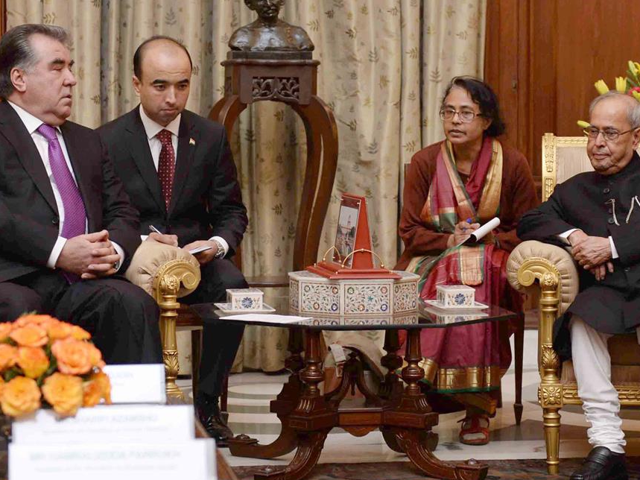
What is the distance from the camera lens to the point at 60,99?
13.4 ft

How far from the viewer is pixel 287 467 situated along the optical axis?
3.98 m

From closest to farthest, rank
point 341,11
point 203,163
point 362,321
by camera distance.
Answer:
point 362,321 → point 203,163 → point 341,11

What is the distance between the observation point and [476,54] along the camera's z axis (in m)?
6.16

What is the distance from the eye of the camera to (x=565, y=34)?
636 cm

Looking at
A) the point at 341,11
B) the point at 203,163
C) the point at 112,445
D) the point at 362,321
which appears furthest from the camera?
the point at 341,11

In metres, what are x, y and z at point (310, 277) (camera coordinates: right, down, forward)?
(-0.03, 0.12, 3.95)

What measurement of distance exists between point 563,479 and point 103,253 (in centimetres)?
165

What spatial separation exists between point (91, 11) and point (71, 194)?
1.85m

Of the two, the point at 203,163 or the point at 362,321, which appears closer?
the point at 362,321

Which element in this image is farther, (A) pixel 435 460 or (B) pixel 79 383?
(A) pixel 435 460

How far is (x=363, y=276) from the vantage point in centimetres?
389

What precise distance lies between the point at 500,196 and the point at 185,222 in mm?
1212

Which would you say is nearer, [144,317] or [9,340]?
[9,340]

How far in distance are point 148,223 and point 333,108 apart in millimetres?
1725

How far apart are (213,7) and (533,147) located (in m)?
1.76

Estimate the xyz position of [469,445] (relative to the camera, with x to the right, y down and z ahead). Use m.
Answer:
(0.54, 0.74, 4.55)

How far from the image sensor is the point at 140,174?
4650 millimetres

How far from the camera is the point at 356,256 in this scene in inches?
157

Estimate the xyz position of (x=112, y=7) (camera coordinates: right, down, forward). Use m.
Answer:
(-0.97, -1.08, 5.82)

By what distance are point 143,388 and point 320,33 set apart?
141 inches

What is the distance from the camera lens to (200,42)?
5917 millimetres

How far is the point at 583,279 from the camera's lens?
4353 mm
